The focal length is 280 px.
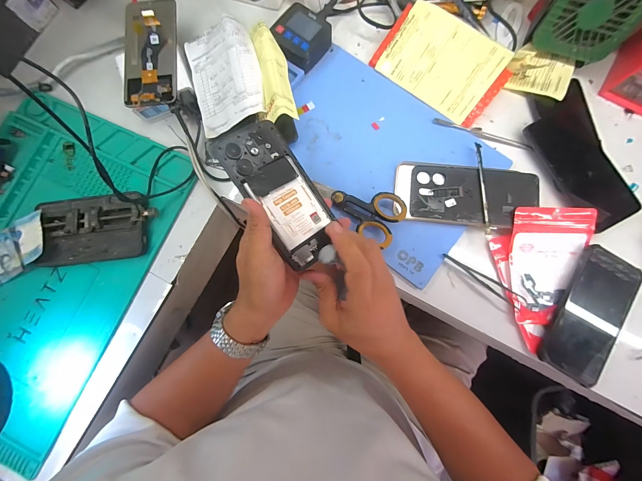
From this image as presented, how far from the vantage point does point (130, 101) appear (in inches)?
14.90

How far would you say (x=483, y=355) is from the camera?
57.2 cm

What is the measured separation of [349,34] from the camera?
431 millimetres

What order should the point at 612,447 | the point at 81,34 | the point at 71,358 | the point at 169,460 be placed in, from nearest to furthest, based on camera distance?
1. the point at 169,460
2. the point at 71,358
3. the point at 81,34
4. the point at 612,447

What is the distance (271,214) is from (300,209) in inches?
1.32

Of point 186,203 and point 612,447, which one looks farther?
point 612,447

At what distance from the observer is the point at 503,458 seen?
12.26 inches

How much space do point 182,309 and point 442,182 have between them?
435 mm

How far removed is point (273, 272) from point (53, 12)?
573 mm

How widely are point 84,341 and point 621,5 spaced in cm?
78.7

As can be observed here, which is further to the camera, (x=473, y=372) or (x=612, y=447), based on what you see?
(x=612, y=447)

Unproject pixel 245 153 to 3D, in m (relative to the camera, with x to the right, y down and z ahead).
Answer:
(-0.081, -0.095, 0.304)

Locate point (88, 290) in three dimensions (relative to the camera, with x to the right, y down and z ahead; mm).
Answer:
(-313, 68, 377)

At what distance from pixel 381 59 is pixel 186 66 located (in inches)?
10.94

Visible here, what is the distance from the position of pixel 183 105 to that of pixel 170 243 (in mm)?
193

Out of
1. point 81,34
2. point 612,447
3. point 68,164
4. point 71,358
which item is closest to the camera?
point 71,358

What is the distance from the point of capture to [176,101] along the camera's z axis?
15.13 inches

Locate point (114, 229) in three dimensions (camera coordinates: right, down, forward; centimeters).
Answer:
(-27.7, -1.4, 37.6)

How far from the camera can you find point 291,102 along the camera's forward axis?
352 millimetres

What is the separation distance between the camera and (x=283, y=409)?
0.308m

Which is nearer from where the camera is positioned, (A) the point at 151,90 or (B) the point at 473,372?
(A) the point at 151,90

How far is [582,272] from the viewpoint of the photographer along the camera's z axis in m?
0.358

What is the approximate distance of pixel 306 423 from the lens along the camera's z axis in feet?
0.913
